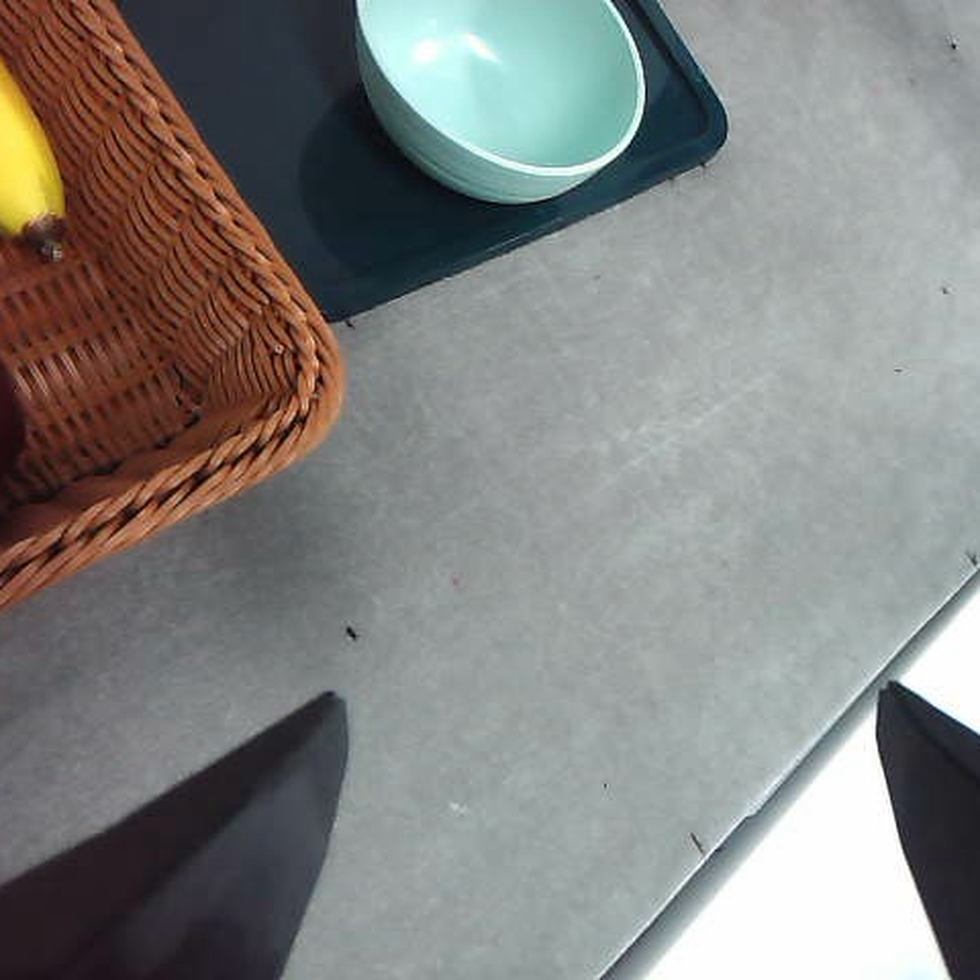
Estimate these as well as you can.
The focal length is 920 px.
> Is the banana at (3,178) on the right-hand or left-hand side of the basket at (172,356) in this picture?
Left
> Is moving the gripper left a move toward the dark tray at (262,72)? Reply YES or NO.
YES
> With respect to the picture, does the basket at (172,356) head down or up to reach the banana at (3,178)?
Up
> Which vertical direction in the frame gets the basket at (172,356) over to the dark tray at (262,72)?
Up
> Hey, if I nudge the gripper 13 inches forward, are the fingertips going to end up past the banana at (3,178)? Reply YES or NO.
YES
